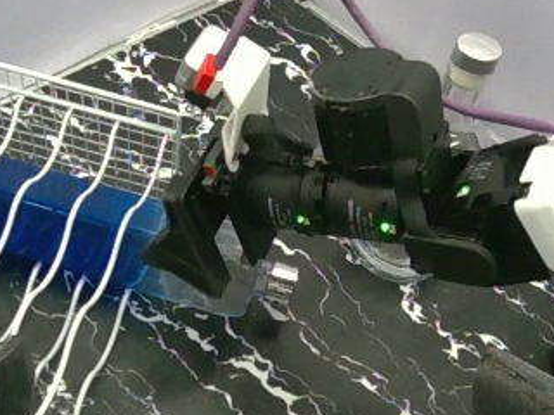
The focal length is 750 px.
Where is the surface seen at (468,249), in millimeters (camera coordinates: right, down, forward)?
(107, 24, 421)

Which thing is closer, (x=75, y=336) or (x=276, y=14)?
(x=75, y=336)

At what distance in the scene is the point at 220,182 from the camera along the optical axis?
47.9cm

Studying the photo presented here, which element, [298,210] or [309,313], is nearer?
[298,210]

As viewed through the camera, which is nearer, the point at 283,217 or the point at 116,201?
the point at 283,217

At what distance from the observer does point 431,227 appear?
1.449ft

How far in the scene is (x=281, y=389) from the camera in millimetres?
603

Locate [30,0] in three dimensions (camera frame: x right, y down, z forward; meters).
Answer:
(-0.249, -0.208, 0.766)

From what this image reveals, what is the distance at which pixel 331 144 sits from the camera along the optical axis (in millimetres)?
438

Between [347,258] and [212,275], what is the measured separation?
21.1cm

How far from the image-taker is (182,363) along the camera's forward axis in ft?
1.984

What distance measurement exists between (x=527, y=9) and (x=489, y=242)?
0.452 metres

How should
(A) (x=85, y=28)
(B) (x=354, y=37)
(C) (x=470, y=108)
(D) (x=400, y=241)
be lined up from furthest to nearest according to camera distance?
(B) (x=354, y=37) > (A) (x=85, y=28) > (C) (x=470, y=108) > (D) (x=400, y=241)

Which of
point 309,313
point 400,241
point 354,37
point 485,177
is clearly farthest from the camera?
point 354,37

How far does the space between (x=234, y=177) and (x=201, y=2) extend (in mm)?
509

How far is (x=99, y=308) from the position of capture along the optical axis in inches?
24.73

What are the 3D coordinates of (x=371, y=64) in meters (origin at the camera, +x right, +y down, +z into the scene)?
(0.052, -0.079, 0.426)

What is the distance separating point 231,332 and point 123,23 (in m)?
0.420

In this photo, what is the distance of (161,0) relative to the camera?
2.956 feet

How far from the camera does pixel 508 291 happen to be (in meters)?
0.704

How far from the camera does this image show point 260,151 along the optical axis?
493 millimetres

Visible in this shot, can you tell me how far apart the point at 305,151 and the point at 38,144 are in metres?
0.358

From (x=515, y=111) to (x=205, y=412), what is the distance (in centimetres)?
50.8
